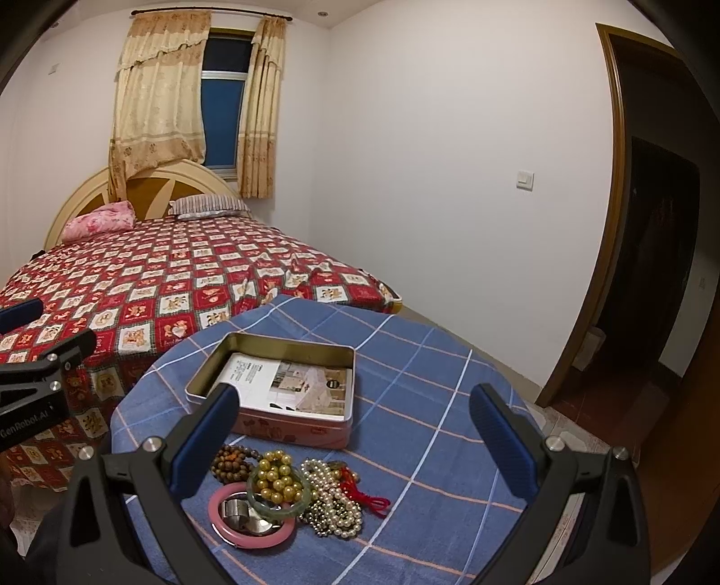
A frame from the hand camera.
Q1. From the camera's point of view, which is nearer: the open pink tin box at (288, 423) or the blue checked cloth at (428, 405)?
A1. the open pink tin box

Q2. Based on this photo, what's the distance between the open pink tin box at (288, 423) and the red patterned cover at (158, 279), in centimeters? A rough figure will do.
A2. 66cm

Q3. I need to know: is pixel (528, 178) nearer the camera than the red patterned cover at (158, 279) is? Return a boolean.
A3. false

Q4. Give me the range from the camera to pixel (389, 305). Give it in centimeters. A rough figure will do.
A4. 78cm

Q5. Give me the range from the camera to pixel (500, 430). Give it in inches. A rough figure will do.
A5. 3in

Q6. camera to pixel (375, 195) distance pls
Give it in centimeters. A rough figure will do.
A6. 188cm

